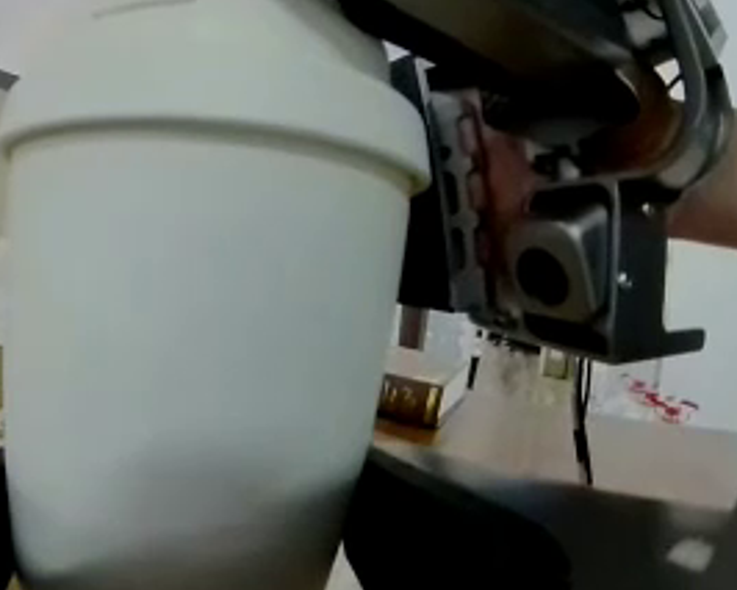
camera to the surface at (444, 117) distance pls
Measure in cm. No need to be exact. 16
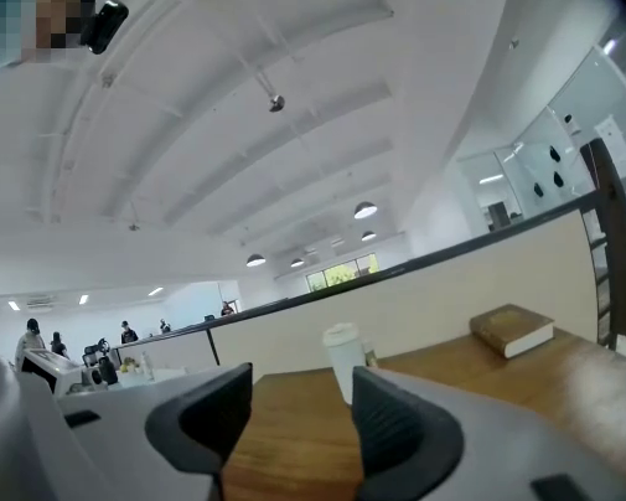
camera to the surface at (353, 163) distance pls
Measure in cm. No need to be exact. 413
